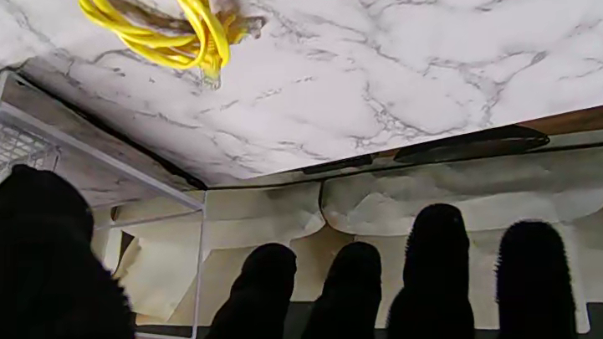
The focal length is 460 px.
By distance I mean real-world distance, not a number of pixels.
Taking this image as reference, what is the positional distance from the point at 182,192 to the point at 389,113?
0.832 ft

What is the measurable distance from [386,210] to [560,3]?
0.511 m

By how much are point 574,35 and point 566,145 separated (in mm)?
455

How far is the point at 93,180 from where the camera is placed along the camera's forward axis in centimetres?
53.6

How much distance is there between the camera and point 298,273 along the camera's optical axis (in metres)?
0.776

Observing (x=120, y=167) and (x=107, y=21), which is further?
(x=120, y=167)

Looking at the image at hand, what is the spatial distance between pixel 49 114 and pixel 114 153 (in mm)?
75

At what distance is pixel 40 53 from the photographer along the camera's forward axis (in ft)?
1.052

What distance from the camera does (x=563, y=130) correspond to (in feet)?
2.288

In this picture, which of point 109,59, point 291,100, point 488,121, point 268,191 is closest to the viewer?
point 109,59

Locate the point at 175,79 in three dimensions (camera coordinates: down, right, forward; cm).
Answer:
(-6.9, -9.7, 34.8)

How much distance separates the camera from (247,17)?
0.286m

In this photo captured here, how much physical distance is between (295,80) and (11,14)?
0.192 metres

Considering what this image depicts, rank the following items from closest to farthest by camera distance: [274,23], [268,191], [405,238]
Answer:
[274,23] → [405,238] → [268,191]

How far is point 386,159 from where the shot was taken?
2.640 feet

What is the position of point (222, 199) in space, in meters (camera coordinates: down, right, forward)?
(0.061, -0.161, 0.931)

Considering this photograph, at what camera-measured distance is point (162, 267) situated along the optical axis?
3.013 ft

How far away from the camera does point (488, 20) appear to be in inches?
11.27

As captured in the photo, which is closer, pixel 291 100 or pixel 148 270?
pixel 291 100

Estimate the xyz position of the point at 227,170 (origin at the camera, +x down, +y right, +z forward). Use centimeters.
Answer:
(0.1, -8.1, 50.4)

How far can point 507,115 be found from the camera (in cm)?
39.4

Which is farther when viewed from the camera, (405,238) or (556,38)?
(405,238)

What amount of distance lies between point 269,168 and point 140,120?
0.151 meters
